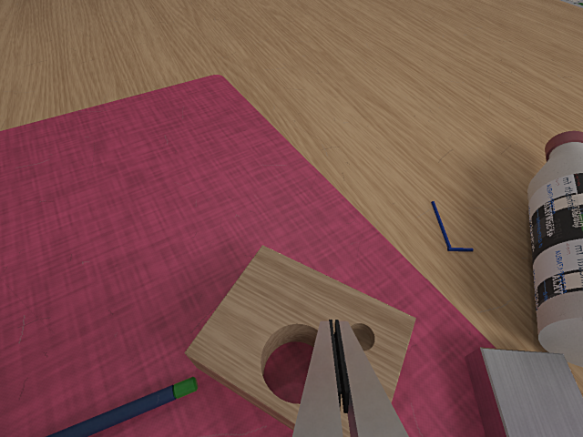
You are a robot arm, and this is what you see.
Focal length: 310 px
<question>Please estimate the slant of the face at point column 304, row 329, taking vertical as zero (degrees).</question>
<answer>1 degree</answer>
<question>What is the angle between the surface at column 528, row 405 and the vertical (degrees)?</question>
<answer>90 degrees</answer>
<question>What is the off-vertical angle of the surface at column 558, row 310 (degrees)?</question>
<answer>15 degrees</answer>
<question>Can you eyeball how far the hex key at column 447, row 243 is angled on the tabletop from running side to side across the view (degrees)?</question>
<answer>90 degrees</answer>
